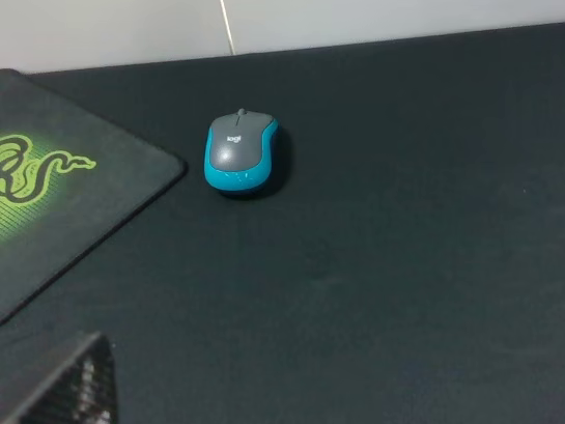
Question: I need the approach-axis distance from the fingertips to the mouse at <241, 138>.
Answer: 0.388 m.

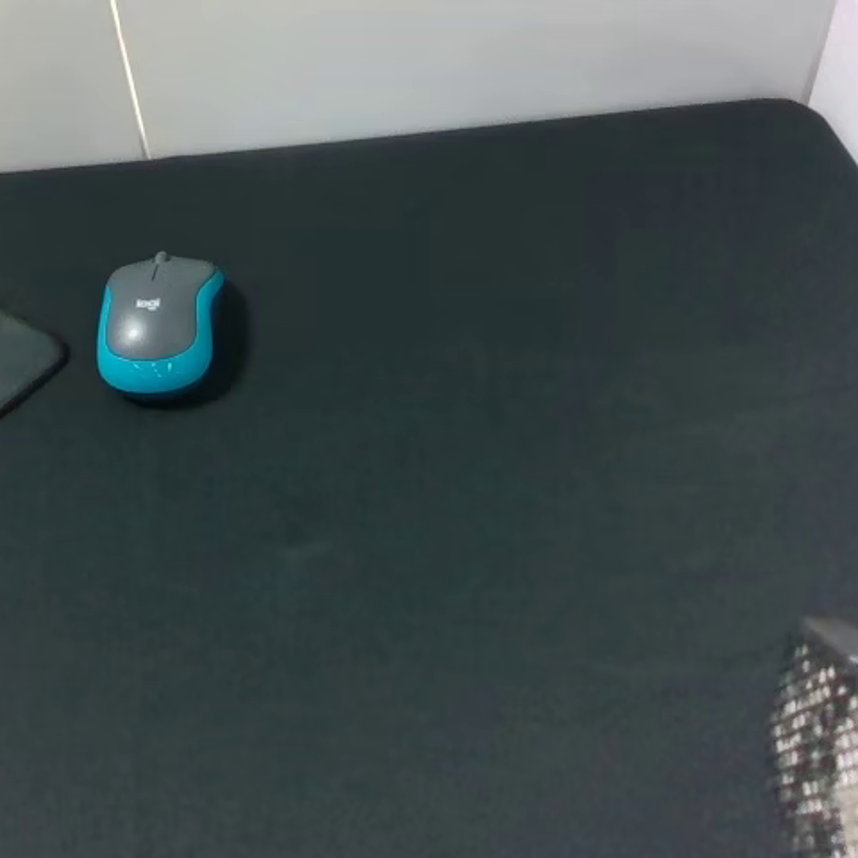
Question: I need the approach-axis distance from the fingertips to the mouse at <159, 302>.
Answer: 0.388 m.

